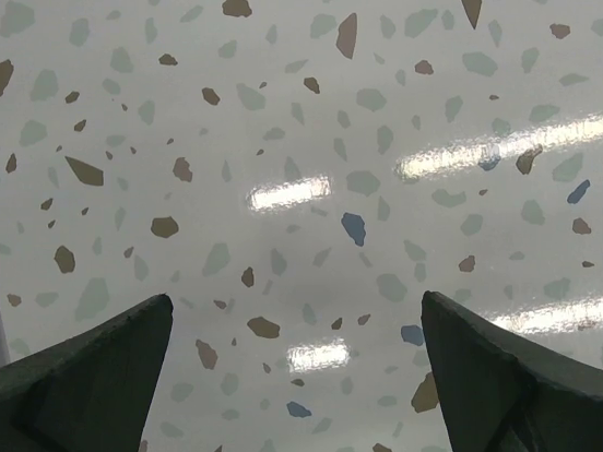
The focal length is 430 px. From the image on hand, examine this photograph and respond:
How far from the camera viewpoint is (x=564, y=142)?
23.7 centimetres

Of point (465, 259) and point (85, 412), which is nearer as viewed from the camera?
point (85, 412)

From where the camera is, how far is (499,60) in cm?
24.2

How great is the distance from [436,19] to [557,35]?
0.228 ft

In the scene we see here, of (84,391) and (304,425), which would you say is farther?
(304,425)

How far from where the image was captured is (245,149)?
0.887 feet

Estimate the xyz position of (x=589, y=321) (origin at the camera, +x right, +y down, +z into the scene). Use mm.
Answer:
(166, 55, 235)

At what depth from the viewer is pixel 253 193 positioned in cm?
27.0

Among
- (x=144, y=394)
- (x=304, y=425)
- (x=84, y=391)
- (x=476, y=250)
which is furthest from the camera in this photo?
(x=304, y=425)

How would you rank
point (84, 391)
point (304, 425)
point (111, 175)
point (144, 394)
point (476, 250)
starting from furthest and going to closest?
1. point (111, 175)
2. point (304, 425)
3. point (476, 250)
4. point (144, 394)
5. point (84, 391)

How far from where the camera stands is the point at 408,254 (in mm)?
253

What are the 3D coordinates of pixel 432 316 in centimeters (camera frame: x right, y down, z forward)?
(4.2, 2.9, 13.4)

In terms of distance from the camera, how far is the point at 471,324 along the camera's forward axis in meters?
0.106

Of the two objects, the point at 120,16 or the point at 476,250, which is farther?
the point at 120,16

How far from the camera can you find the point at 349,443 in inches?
10.28

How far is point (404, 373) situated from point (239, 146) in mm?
173

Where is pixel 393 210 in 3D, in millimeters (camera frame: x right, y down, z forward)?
(56, -10, 254)

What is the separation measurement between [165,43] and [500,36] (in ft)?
0.682

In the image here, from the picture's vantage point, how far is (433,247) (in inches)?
9.87

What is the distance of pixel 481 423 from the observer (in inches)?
3.77

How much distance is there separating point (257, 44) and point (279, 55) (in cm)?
1.6

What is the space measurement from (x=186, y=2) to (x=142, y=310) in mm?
227
